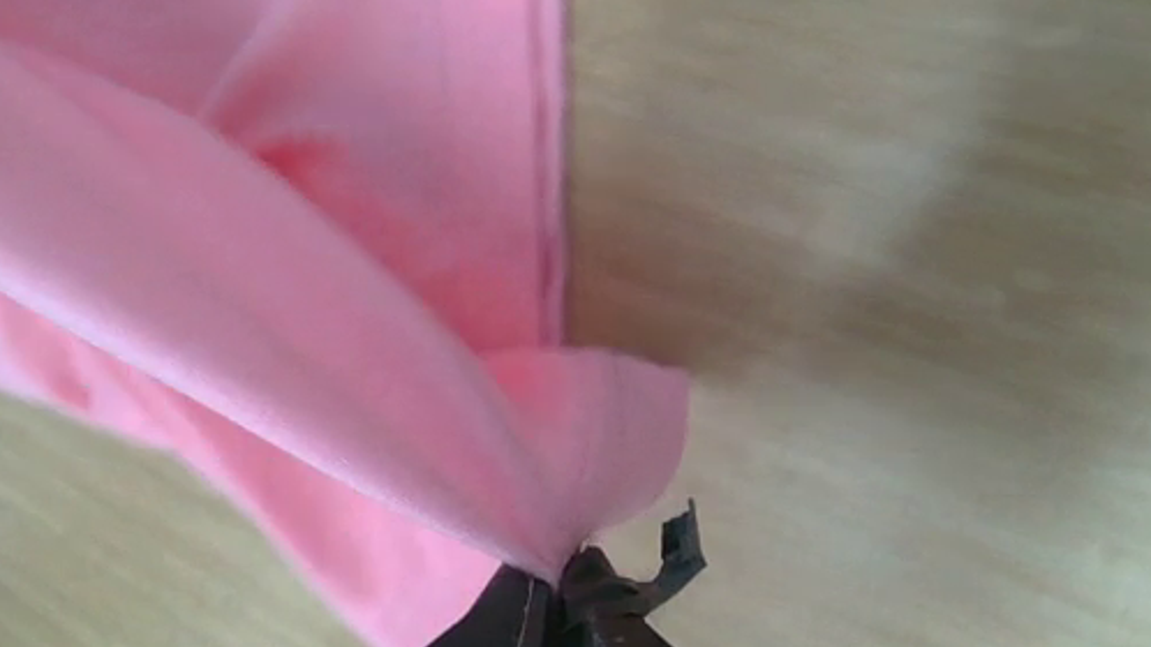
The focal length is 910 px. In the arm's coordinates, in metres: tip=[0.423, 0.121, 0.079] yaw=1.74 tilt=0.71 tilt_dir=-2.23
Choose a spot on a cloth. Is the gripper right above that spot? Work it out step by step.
Cloth: at (79, 213)
Spot straight below the gripper: (703, 450)
Error right in the image ≈ -0.120 m
Error up in the image ≈ 0.049 m
Image right, in the arm's axes = (cos(yaw), sin(yaw)) = (cos(1.74), sin(1.74)) = (-0.168, 0.986)
Image up, in the arm's axes = (-sin(yaw), cos(yaw)) = (-0.986, -0.168)
Move = error right * image right + error up * image up = -0.120 * (-0.168, 0.986) + 0.049 * (-0.986, -0.168) = (-0.028, -0.127) m
Goal = tip + move = (0.423, 0.121) + (-0.028, -0.127) = (0.395, -0.006) m
Distance to move = sqrt((-0.028)^2 + (-0.127)^2) = 0.130 m
Lined up (within 0.02 m)? 0.130 >= 0.02, so no
